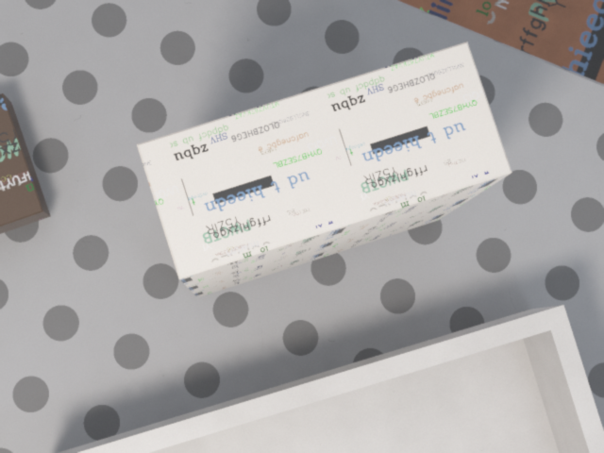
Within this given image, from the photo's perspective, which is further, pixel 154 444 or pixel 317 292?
pixel 317 292

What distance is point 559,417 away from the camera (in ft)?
2.283

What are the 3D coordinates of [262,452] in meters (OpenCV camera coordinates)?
(-0.023, 0.134, 0.714)

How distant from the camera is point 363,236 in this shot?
0.650 m

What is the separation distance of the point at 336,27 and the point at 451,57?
0.220 metres

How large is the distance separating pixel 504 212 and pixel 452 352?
0.400 feet

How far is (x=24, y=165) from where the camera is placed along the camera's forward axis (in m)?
0.699

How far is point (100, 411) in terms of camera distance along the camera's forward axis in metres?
0.715

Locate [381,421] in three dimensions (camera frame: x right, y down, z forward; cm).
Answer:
(4.8, 11.6, 71.9)

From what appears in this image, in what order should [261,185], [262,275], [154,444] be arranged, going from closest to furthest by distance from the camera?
[261,185] < [154,444] < [262,275]

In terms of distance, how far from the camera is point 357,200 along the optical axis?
52.6 centimetres

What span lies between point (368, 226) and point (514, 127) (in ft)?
0.668

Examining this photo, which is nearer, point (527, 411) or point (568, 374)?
point (568, 374)

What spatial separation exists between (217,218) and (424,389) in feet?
0.818

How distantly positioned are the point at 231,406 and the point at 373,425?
0.365ft

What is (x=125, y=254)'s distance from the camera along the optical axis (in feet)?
2.378

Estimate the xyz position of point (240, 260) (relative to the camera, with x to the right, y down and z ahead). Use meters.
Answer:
(-0.027, 0.015, 0.530)

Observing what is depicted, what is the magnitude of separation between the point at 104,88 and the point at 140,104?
0.024 meters

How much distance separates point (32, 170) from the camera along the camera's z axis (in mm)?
714

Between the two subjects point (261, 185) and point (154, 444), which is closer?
point (261, 185)

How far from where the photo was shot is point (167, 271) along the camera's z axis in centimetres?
72.5

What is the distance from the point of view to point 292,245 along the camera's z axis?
54.2cm

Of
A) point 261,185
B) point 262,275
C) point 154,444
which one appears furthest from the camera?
point 262,275
